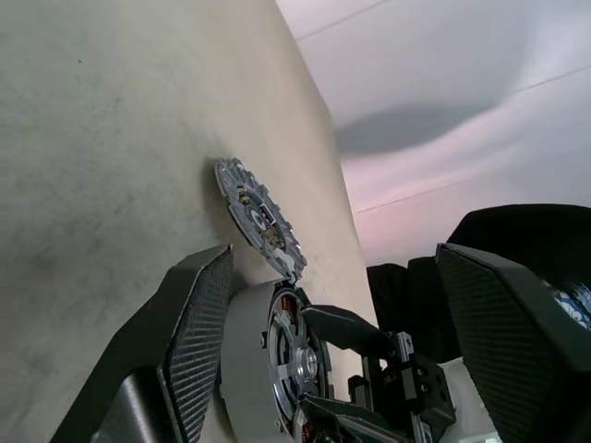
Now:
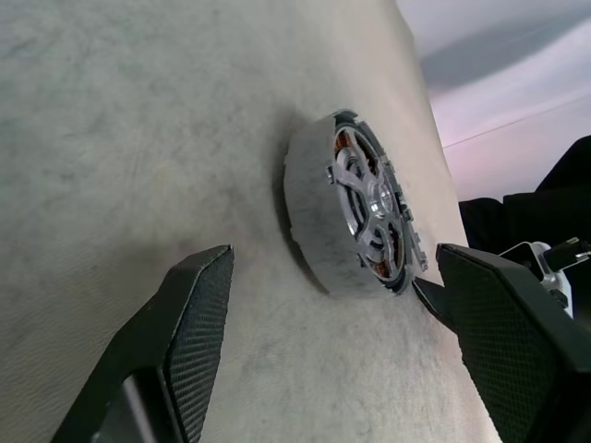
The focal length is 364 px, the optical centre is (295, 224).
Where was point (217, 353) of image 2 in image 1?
on the gripper
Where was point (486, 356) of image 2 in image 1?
on the gripper
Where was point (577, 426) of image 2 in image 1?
on the gripper
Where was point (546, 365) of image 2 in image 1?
on the gripper
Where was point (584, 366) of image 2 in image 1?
on the gripper
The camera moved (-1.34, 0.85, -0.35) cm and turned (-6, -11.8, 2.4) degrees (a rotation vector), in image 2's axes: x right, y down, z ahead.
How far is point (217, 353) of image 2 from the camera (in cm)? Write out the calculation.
Same point in image 1: it moves with the camera, so can't triangulate
Depth ≈ 9.3 cm
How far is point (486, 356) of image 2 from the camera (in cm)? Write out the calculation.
Same point in image 1: it moves with the camera, so can't triangulate
Depth ≈ 7.8 cm
